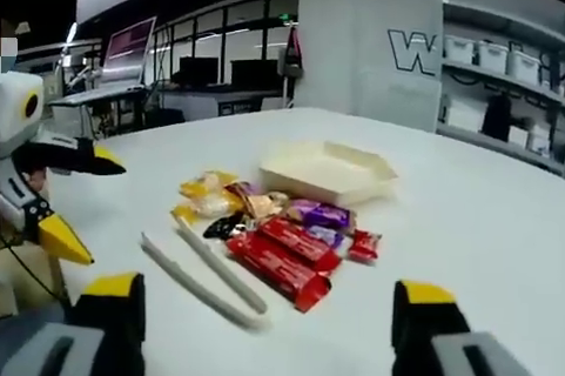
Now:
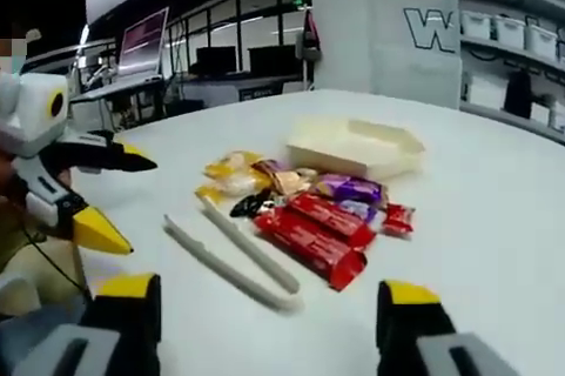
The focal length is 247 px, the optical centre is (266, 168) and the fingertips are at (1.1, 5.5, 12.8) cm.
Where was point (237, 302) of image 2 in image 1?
[209, 319]
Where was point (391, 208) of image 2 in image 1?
[358, 235]
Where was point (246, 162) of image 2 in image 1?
[220, 183]
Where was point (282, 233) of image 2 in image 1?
[252, 256]
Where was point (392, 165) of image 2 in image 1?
[363, 190]
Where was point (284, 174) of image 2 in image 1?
[257, 198]
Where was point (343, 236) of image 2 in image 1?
[309, 262]
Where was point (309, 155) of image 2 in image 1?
[281, 180]
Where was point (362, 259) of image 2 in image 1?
[327, 283]
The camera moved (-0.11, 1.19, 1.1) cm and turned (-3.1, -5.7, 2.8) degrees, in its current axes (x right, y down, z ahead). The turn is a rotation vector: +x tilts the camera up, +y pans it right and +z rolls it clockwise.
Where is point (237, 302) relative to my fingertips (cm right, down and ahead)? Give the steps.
Same point in image 1: (209, 319)
Lens distortion: too large to triangulate
Depth by eye ~ 14.2 cm
Right of the camera ~ -1.9 cm
Down from the camera ~ 8.7 cm
Offset = (right, down, depth) - fingertips = (-1.9, 8.7, 14.2) - (1.1, 5.5, 12.8) = (-3.0, 3.2, 1.4) cm
Would closing now pinch that exact spot? no
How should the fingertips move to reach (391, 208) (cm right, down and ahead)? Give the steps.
Same point in image 1: (358, 235)
Lens distortion: too large to triangulate
Depth by eye ~ 21.0 cm
Right of the camera ~ 11.8 cm
Down from the camera ~ 3.8 cm
Offset = (right, down, depth) - fingertips = (11.8, 3.8, 21.0) - (1.1, 5.5, 12.8) = (10.7, -1.7, 8.2) cm
Would closing now pinch that exact spot? no
